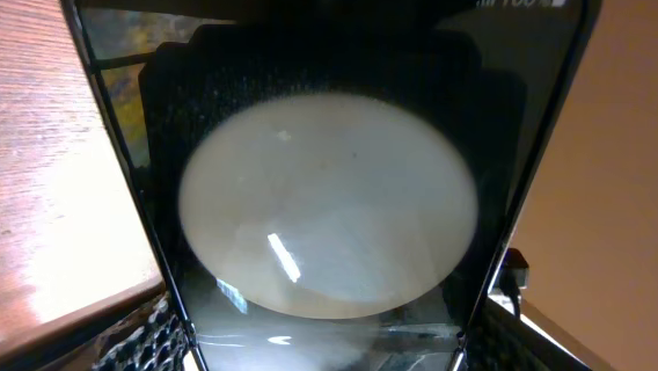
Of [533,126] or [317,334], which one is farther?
[317,334]

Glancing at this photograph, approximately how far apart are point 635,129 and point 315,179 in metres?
0.815

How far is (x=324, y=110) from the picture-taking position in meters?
0.062

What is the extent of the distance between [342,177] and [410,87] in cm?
2.0

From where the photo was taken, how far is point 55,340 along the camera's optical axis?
0.306 meters

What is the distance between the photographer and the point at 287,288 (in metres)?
0.083

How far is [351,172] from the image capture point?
68mm

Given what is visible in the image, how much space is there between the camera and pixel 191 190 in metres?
0.070

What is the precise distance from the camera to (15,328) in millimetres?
269

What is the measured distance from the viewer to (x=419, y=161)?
0.067 m

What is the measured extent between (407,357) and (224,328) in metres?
0.047

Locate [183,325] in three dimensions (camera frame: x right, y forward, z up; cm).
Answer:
(-3.5, 9.0, -3.3)

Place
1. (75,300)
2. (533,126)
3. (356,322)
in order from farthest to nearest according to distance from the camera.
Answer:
(75,300)
(356,322)
(533,126)

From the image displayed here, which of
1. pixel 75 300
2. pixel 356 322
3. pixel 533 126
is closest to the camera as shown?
pixel 533 126

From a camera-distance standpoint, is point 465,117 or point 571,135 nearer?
point 465,117

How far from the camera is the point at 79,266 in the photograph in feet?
0.917

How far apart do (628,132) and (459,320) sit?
0.782m

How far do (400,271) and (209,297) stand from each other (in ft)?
0.142

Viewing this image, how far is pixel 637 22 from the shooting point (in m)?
0.641

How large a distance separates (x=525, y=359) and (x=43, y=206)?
265mm

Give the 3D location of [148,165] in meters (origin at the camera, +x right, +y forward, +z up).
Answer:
(-0.032, 0.068, 0.004)

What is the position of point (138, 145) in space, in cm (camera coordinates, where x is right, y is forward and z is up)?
(-3.3, 6.6, 0.7)
